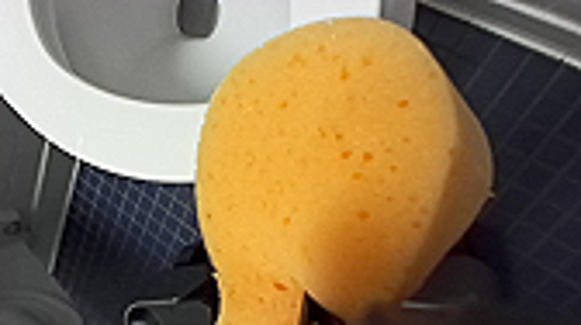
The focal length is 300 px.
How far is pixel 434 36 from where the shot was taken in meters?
0.573

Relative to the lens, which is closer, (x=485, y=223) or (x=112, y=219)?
(x=485, y=223)

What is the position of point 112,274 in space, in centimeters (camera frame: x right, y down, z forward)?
(-59.0, 38.2, 104.4)

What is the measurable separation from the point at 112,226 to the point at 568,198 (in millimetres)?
1178

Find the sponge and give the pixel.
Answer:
[347,164]

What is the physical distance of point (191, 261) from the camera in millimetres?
751

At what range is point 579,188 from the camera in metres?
0.534

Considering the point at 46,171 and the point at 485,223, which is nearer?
the point at 485,223

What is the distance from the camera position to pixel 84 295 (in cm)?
112.7

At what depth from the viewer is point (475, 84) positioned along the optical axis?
56.6cm

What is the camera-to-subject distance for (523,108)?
1.789 ft

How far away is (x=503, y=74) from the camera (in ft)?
1.798

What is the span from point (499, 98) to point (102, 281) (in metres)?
1.287

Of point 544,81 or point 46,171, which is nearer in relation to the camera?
point 544,81

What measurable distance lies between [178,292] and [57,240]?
795 mm

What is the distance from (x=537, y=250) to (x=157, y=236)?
0.941m

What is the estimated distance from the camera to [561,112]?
526mm

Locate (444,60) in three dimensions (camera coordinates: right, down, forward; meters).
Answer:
(0.309, -0.200, 0.572)
